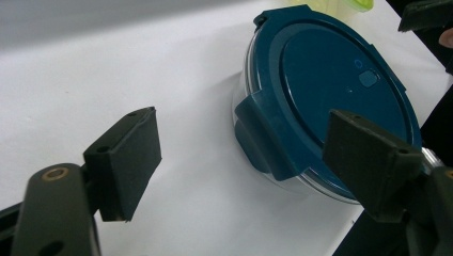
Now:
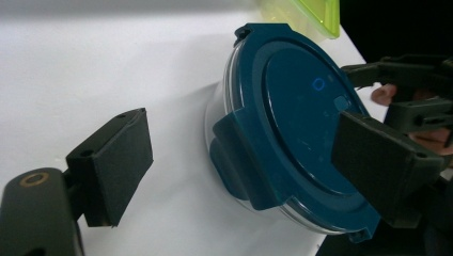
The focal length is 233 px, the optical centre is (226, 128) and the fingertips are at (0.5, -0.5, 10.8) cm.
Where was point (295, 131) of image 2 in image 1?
[314, 108]
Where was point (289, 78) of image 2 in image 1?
[308, 58]
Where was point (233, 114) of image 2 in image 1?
[251, 97]
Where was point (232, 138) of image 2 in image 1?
[251, 118]
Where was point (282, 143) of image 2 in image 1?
[301, 120]
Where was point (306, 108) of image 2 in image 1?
[326, 86]
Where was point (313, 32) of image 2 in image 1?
[343, 7]
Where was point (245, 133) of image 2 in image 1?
[263, 113]
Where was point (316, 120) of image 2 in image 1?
[338, 96]
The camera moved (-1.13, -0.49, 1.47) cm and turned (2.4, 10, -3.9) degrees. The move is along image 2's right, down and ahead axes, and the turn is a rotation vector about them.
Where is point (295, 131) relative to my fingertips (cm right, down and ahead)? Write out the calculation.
Match in image 1: (314, 108)
Lens distortion: small
With the camera's turn undone = (314, 108) rotated by (-2.4, -10, 3.9) degrees = (271, 123)
Disparity in x = 271 - 295 = -24 px
Pixels from centre = 271 - 226 = 45 px
Depth = (focal length × move right - pixels from centre × move ahead) / disparity = (233 × (-1.13) - 45 × 1.47) / (-24) = (-263.29 - 66.15) / (-24) = -329.44 / (-24) = 13.7 cm
Right of the camera = (x - centre x) × depth / focal length = (295 - 226) × 13.7 / 233 = 4.1 cm
Down from the camera = (y - centre y) × depth / focal length = (131 - 128) × 13.7 / 233 = 0.2 cm
Offset = (right, down, depth) - fingertips = (4.1, 0.2, 13.7) - (0.5, -0.5, 10.8) = (3.6, 0.7, 2.9) cm
Is that point where the fingertips would close? no
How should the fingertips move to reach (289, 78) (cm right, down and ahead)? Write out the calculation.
Match in image 1: (308, 58)
Lens distortion: small
With the camera's turn undone = (308, 58) rotated by (-2.4, -10, 3.9) degrees = (268, 75)
Disparity in x = 268 - 289 = -21 px
Pixels from centre = 268 - 226 = 42 px
Depth = (focal length × move right - pixels from centre × move ahead) / disparity = (233 × (-1.13) - 42 × 1.47) / (-21) = (-263.29 - 61.74) / (-21) = -325.03 / (-21) = 15.5 cm
Right of the camera = (x - centre x) × depth / focal length = (289 - 226) × 15.5 / 233 = 4.2 cm
Down from the camera = (y - centre y) × depth / focal length = (78 - 128) × 15.5 / 233 = -3.3 cm
Offset = (right, down, depth) - fingertips = (4.2, -3.3, 15.5) - (0.5, -0.5, 10.8) = (3.7, -2.8, 4.7) cm
Is that point where the fingertips would close? no
